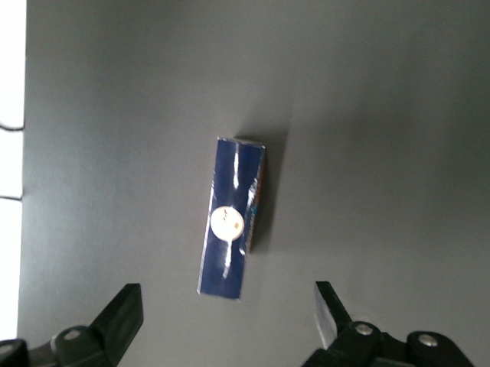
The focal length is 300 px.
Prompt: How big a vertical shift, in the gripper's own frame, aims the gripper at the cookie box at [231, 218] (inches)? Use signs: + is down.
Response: -0.3

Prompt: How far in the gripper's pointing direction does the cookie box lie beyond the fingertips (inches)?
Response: 4.1

